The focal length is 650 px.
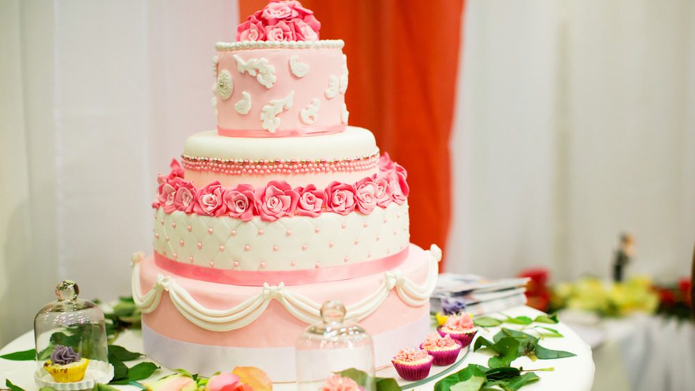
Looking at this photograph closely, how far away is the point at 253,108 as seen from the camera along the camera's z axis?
220 centimetres

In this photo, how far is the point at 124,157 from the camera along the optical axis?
9.77 feet

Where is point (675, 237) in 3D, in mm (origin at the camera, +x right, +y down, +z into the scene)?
(1917, 243, 3799)

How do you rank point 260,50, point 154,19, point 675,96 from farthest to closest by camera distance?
point 675,96
point 154,19
point 260,50

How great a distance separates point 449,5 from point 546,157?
113 cm

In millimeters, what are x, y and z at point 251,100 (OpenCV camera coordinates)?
(-322, -321, 2193)

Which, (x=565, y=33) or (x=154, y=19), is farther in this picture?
(x=565, y=33)

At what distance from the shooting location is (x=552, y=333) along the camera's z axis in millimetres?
2496

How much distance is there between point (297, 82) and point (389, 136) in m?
1.57

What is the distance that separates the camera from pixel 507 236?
399cm

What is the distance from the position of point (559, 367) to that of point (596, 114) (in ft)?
7.11

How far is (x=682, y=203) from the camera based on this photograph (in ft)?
12.2

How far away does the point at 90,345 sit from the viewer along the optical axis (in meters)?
2.11

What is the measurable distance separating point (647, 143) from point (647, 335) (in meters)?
1.11

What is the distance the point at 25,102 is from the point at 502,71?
100 inches

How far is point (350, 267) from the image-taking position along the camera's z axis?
2.12 m

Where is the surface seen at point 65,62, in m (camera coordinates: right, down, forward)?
(-1.22, -0.57, 2.81)

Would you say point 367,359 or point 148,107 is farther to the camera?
point 148,107

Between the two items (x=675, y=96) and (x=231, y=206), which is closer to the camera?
(x=231, y=206)

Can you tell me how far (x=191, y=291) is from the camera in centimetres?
209

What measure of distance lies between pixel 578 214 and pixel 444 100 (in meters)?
1.18

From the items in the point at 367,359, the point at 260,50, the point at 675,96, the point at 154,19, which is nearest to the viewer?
the point at 367,359

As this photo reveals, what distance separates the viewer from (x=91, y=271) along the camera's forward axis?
9.82ft
